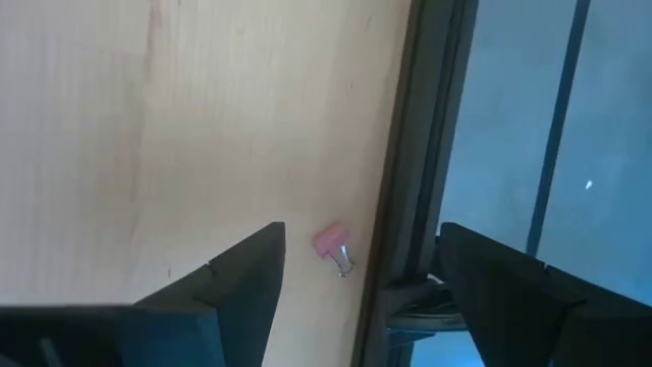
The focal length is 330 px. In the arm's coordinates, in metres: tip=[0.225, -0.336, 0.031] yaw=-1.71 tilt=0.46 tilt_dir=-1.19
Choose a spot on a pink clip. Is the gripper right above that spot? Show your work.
Pink clip: at (334, 245)
Where the gripper would land: (315, 214)
Offset right in the picture ≈ 0.009 m
Offset up in the picture ≈ -0.015 m
Picture right, in the arm's axes = (cos(yaw), sin(yaw)) = (cos(-1.71), sin(-1.71)) = (-0.139, -0.990)
Picture up, in the arm's axes = (-sin(yaw), cos(yaw)) = (0.990, -0.139)
Move = offset right × picture right + offset up × picture up = 0.009 × (-0.139, -0.990) + (-0.015) × (0.990, -0.139) = (-0.016, -0.007) m
New position = tip + move = (0.225, -0.336) + (-0.016, -0.007) = (0.209, -0.343) m
Distance to move = √((-0.016)² + (-0.007)²) = 0.017 m
Lined up (within 0.02 m)? 0.017 < 0.02, so yes
